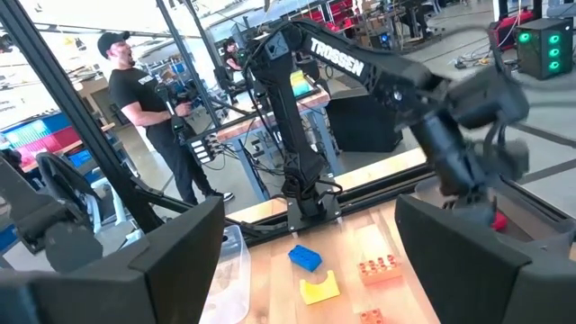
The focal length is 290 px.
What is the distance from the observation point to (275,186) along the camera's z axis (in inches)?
93.82

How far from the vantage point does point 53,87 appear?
1.787 feet

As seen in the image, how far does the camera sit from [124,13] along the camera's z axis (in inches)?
160.44

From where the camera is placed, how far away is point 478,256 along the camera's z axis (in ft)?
0.222

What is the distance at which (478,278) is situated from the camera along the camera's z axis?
0.068 metres

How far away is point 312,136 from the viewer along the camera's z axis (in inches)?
93.75

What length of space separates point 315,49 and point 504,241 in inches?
17.19

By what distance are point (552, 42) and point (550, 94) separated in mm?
605

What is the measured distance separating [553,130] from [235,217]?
2425 millimetres

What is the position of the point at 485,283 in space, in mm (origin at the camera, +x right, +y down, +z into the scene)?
(45, 28, 65)

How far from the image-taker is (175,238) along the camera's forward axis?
7.0 cm

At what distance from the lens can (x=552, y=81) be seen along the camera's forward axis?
2.748m

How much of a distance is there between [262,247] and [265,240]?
0.63 inches

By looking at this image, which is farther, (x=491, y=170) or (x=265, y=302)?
(x=265, y=302)

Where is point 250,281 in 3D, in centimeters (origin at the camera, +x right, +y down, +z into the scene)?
(-7.4, 24.8, 59.2)

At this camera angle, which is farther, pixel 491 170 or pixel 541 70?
pixel 541 70

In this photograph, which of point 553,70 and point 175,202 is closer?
point 175,202
